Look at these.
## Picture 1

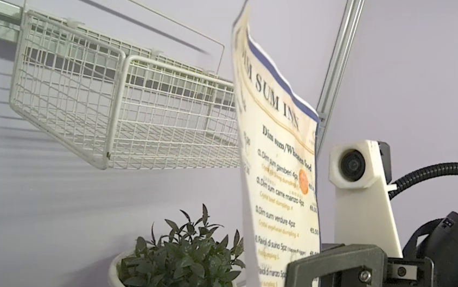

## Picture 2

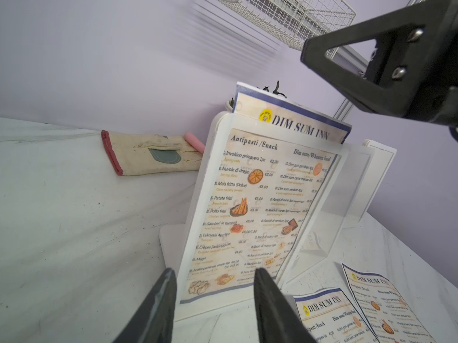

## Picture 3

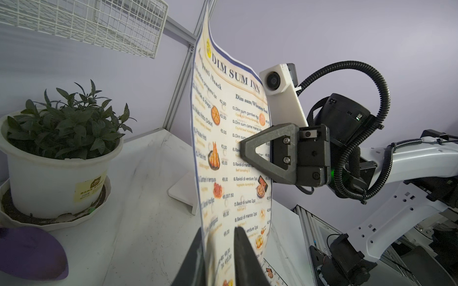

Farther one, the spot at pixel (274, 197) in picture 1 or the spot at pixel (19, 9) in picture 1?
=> Comparing the spot at pixel (274, 197) in picture 1 with the spot at pixel (19, 9) in picture 1, the object at greater depth is the spot at pixel (19, 9) in picture 1.
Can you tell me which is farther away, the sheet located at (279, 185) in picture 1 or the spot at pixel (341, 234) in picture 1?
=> Comparing the spot at pixel (341, 234) in picture 1 and the sheet located at (279, 185) in picture 1, the more distant object is the spot at pixel (341, 234) in picture 1.
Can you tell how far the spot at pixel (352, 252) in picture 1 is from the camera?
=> The spot at pixel (352, 252) in picture 1 sits 0.204 m from the camera.
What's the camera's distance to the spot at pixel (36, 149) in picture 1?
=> From the look of it, the spot at pixel (36, 149) in picture 1 is 0.436 m from the camera.
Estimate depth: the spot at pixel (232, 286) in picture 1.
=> The spot at pixel (232, 286) in picture 1 has a depth from the camera of 0.497 m.
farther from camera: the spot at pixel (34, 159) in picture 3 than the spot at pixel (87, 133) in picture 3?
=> Nope
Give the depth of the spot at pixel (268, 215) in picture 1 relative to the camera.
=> From the lens, the spot at pixel (268, 215) in picture 1 is about 0.167 m away.
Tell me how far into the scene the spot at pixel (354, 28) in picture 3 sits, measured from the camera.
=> The distance between the lens and the spot at pixel (354, 28) in picture 3 is 0.572 m.
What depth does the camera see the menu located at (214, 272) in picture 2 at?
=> Along the camera's viewing axis, the menu located at (214, 272) in picture 2 is 0.205 m out.
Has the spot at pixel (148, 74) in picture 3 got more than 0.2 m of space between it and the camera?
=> Yep
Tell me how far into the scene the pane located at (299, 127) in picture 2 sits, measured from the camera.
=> The range from the camera to the pane located at (299, 127) in picture 2 is 0.172 m.
